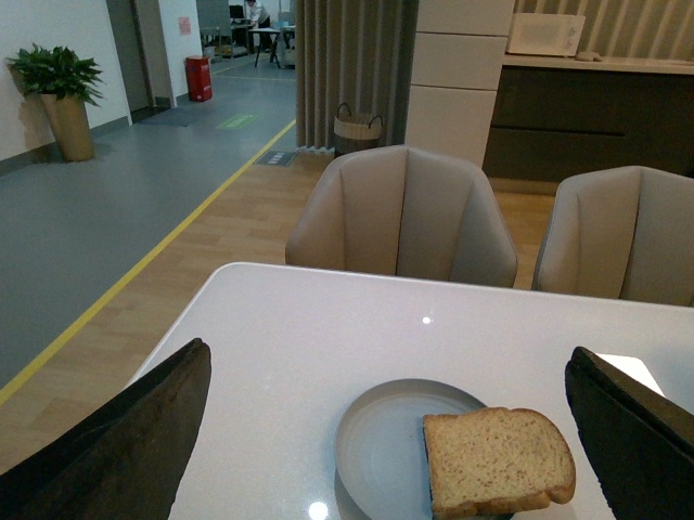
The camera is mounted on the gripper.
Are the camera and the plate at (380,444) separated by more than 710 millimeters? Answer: No
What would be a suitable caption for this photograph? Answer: Slice of bread on a white table
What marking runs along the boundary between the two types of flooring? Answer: A yellow line runs along the boundary between the two floors.
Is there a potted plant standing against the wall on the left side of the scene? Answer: Yes, a potted plant stands against the wall on the left.
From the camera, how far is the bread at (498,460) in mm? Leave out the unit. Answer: 424
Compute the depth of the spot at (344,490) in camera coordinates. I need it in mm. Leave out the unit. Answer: 440
